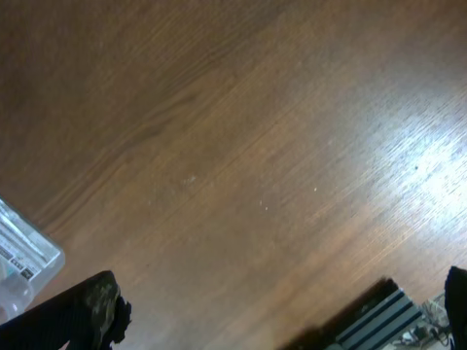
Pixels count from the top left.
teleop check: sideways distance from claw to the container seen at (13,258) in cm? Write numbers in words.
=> twenty-four centimetres left
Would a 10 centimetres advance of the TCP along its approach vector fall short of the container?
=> yes
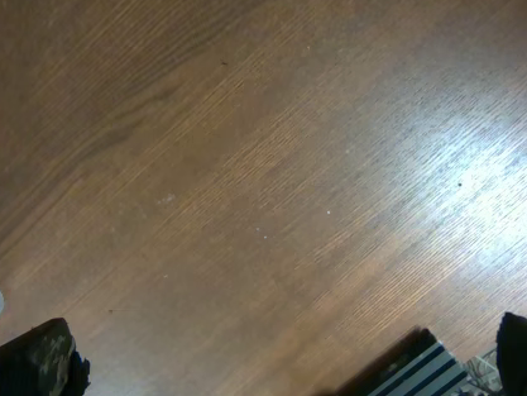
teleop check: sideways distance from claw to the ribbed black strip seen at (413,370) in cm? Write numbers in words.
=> fourteen centimetres right
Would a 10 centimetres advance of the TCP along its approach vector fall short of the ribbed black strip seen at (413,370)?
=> yes
